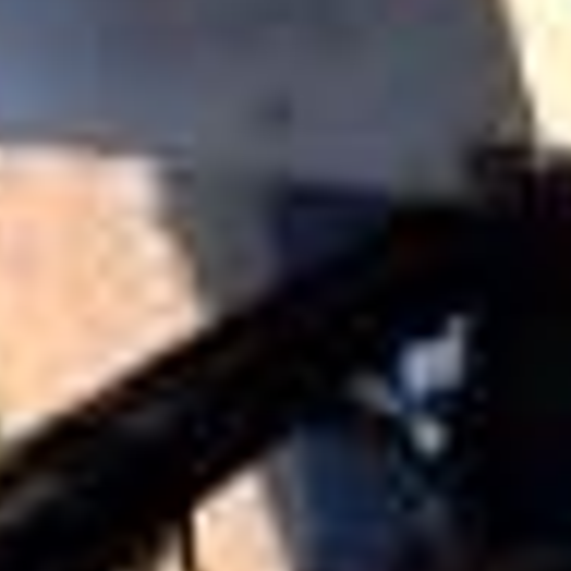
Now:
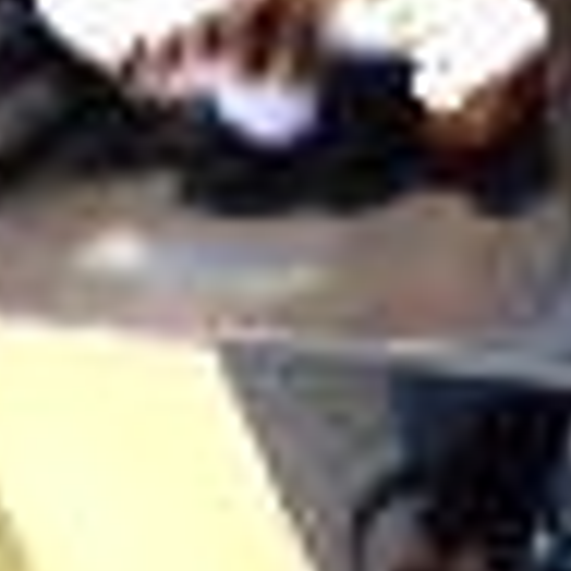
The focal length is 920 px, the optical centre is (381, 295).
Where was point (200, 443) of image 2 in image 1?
hidden
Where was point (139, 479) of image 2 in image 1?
hidden
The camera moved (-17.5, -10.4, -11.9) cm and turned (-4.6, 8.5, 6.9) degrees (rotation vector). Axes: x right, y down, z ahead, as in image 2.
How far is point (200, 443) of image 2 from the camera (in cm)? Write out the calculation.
In image 1: hidden, so can't triangulate
Estimated depth ≈ 140.7 cm
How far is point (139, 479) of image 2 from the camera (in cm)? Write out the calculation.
In image 1: hidden, so can't triangulate
Estimated depth ≈ 152.7 cm
